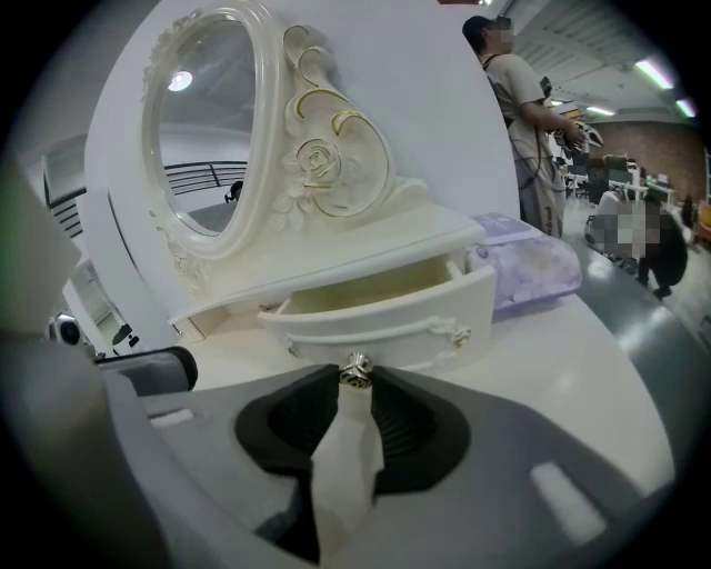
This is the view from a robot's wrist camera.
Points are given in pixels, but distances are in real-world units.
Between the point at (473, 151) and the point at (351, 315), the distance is 0.268 meters.
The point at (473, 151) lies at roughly 0.166 meters from the camera.
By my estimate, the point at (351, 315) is 0.102 meters from the camera.
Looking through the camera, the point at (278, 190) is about 0.220 meters away.
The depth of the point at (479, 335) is 0.106 meters.
